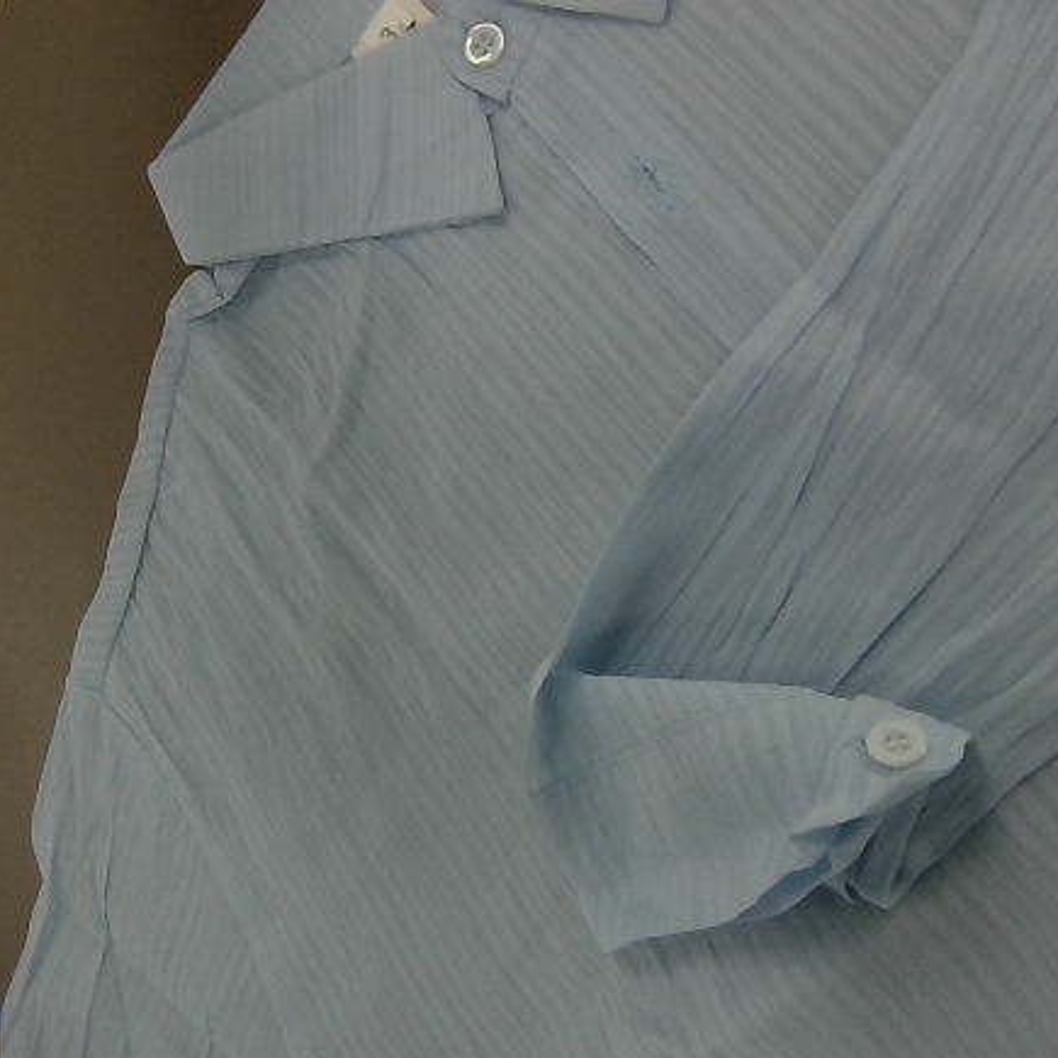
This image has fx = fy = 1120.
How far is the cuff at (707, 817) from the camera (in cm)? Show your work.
Physical span ≈ 9.4 cm
Edge pixels: (541, 807), (910, 831)
Apparent span = √((910 − 541)² + (831 − 807)²) = 370 px
Distance = focal length × physical span ÷ apparent span = 1120 × 9.4 ÷ 370 = 28.5 cm
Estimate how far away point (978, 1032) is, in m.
0.26
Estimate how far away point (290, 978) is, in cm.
36.3
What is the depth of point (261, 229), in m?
0.36
